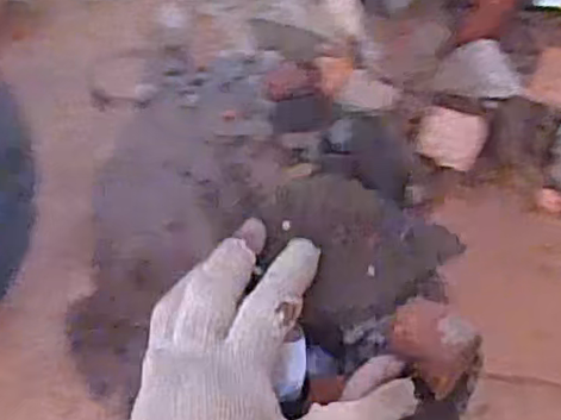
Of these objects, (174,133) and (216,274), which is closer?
(216,274)

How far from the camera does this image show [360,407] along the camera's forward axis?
35.5 cm

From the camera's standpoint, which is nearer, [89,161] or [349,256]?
[349,256]

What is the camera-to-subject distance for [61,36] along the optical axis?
0.591m

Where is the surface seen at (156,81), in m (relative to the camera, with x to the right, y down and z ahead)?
(-0.093, -0.096, 0.583)

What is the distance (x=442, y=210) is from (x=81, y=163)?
261 millimetres

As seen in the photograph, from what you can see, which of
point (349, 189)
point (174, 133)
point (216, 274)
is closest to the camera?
point (216, 274)

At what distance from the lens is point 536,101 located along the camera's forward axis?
554 millimetres

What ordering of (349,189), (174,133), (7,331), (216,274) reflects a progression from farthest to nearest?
1. (174,133)
2. (7,331)
3. (349,189)
4. (216,274)

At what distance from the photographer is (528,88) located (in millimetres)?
553

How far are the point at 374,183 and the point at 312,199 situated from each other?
13.1 centimetres

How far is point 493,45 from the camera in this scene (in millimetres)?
546

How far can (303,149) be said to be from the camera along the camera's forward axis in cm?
55.5

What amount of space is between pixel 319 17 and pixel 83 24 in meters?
0.179

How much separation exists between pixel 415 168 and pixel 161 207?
18.0 centimetres

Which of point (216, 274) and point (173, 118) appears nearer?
point (216, 274)

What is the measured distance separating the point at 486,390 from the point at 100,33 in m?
0.380

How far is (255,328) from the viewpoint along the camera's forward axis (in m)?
0.355

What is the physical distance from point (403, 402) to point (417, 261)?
71 millimetres

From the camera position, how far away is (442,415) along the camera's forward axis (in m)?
0.393

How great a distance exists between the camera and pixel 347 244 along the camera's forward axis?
1.323 ft

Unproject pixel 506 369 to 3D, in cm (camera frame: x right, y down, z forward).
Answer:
(15.2, 10.7, 53.1)

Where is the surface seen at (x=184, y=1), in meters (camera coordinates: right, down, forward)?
(-0.074, -0.159, 0.598)
